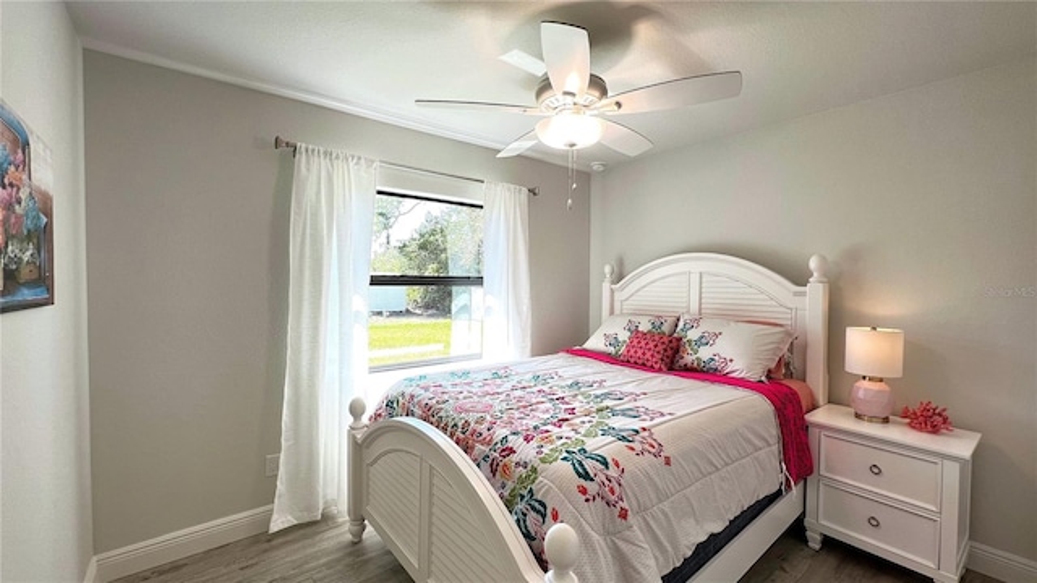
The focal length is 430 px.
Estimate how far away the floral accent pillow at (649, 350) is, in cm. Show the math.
Edges: (625, 344), (676, 356)
True size: about 32.9 cm
Apparent size = sqrt((676 - 625)^2 + (356 - 344)^2) = 52 px
Depth = focal length * true size / apparent size = 430 * 32.9 / 52 = 272.1 cm
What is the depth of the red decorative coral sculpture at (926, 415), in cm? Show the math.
Edges: (900, 415), (953, 426)
True size: about 25.7 cm
Apparent size = sqrt((953 - 900)^2 + (426 - 415)^2) = 54 px
Depth = focal length * true size / apparent size = 430 * 25.7 / 54 = 204.6 cm
